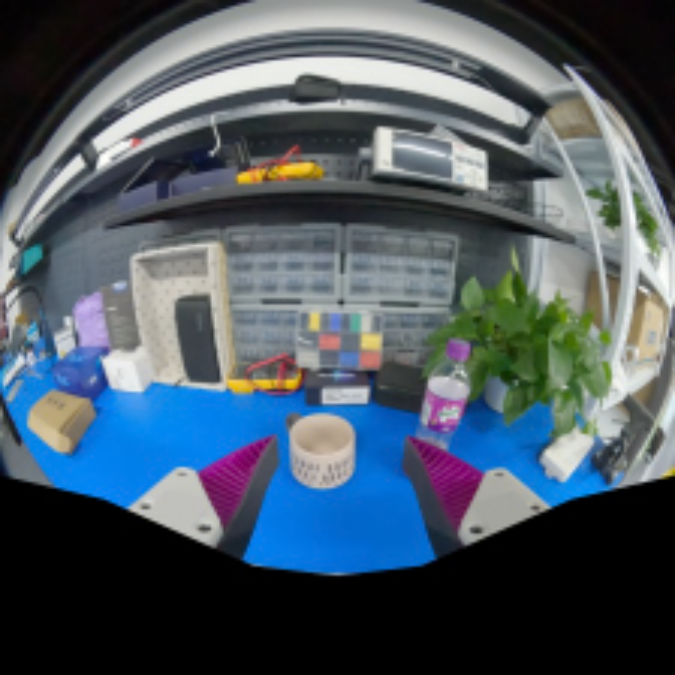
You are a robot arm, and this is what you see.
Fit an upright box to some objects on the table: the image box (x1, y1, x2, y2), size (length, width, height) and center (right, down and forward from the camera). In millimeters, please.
- beige ceramic mug: [286, 413, 356, 488], [112, 95, 92], [-24, 176, 381] mm

